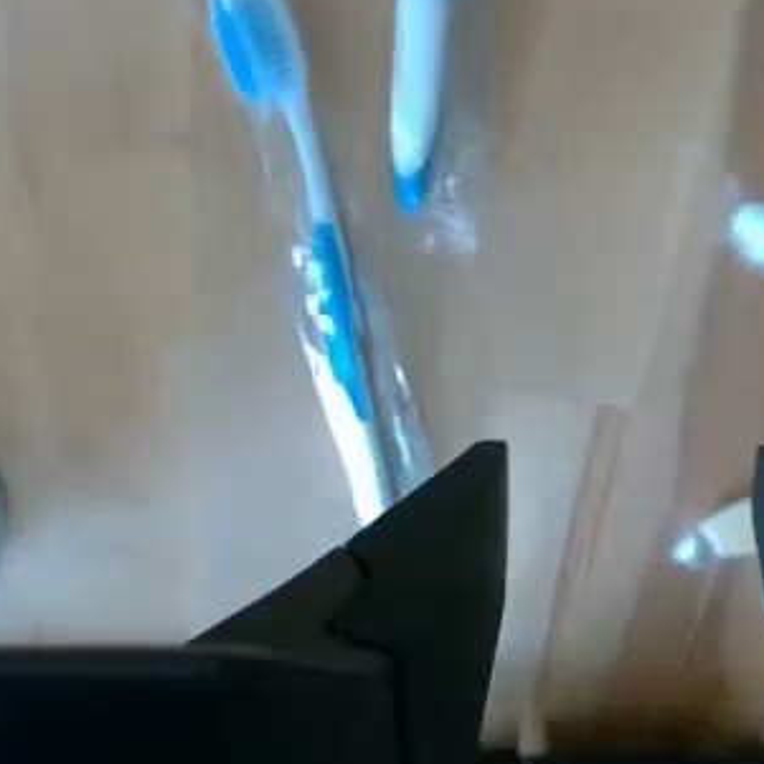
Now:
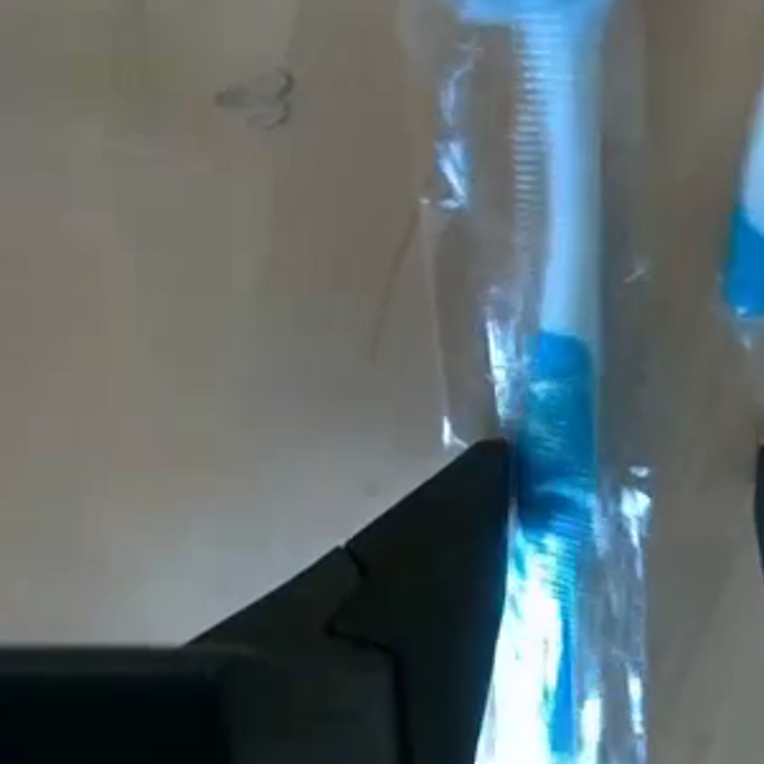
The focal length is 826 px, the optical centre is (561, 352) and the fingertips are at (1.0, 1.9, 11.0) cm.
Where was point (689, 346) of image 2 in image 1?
[387, 244]
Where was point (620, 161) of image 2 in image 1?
[328, 138]
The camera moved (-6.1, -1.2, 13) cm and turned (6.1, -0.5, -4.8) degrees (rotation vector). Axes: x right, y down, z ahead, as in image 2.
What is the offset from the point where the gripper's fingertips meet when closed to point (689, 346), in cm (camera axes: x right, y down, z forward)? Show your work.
In image 1: (387, 244)
Lens distortion: small
Corrected for the turn = (387, 244) rotated by (-6.1, 0.5, 4.8) degrees = (402, 319)
Disparity in x = 402 - 689 = -287 px
Pixels from centre = 402 - 561 = -159 px
Depth = (focal length * move right - pixels from centre * move ahead) / disparity = (826 * (-6.1) - (-159) * 13) / (-287) = (-5038.6 - (-2067)) / (-287) = -2971.6 / (-287) = 10.4 cm
Right of the camera = (x - centre x) * depth / focal length = (689 - 561) * 10.4 / 826 = 1.6 cm
Down from the camera = (y - centre y) * depth / focal length = (346 - 352) * 10.4 / 826 = -0.1 cm
From the fingertips = (right, down, depth) - fingertips = (1.6, -0.1, 10.4) - (1.0, 1.9, 11.0) = (0.6, -2.0, -0.6) cm
Would closing now pinch that exact spot? no
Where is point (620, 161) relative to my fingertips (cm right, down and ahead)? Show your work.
In image 1: (328, 138)
Lens distortion: small
Corrected for the turn = (328, 138) rotated by (-6.1, 0.5, 4.8) degrees = (356, 212)
Disparity in x = 356 - 620 = -264 px
Pixels from centre = 356 - 561 = -205 px
Depth = (focal length * move right - pixels from centre * move ahead) / disparity = (826 * (-6.1) - (-205) * 13) / (-264) = (-5038.6 - (-2665)) / (-264) = -2373.6 / (-264) = 9.0 cm
Right of the camera = (x - centre x) * depth / focal length = (620 - 561) * 9.0 / 826 = 0.6 cm
Down from the camera = (y - centre y) * depth / focal length = (161 - 352) * 9.0 / 826 = -2.1 cm
From the fingertips = (right, down, depth) - fingertips = (0.6, -2.1, 9.0) - (1.0, 1.9, 11.0) = (-0.4, -4.0, -2.0) cm
Would closing now pinch that exact spot? no
